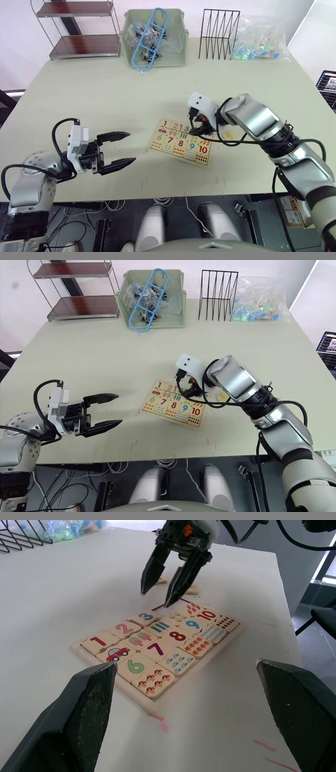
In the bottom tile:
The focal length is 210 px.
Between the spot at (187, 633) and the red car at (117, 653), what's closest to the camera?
the red car at (117, 653)
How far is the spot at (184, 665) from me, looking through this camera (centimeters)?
about 22.0 centimeters
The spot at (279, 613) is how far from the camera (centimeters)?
about 34.0 centimeters
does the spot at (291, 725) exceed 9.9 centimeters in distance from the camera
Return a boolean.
false
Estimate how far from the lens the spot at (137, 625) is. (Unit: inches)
about 10.6 inches
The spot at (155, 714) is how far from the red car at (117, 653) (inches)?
about 3.2 inches
